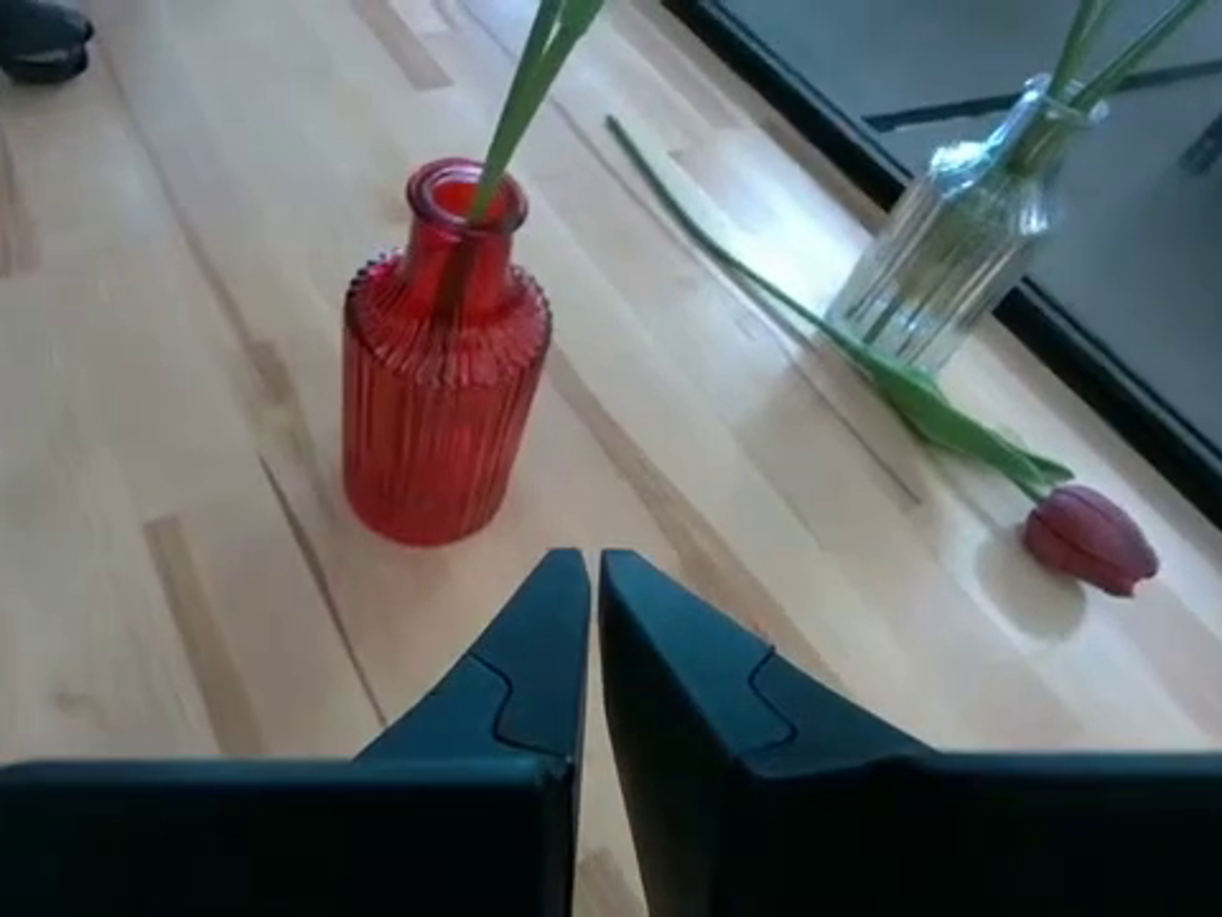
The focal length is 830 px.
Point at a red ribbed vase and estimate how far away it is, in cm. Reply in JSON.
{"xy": [446, 317], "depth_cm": 21.4}
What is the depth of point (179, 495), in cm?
27.9
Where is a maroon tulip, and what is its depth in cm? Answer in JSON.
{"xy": [1085, 543], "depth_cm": 30.9}
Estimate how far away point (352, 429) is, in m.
0.257
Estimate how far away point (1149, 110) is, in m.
2.562
